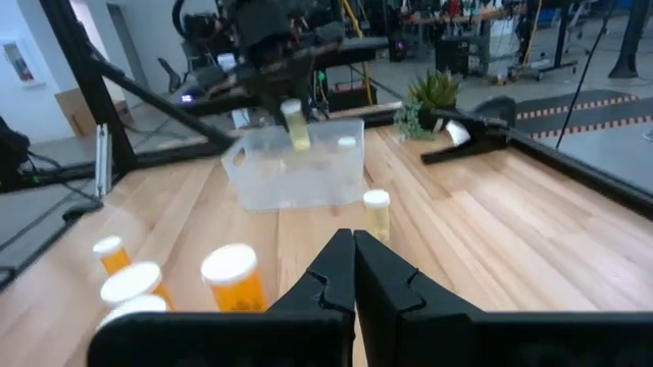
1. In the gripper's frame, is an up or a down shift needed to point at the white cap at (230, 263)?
down
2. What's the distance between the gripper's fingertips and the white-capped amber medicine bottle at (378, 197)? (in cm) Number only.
23.8
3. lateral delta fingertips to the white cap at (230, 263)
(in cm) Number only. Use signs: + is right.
-8.8
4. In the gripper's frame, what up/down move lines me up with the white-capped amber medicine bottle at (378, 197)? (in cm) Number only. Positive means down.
7.7
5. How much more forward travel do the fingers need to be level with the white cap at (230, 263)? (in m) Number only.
0.134
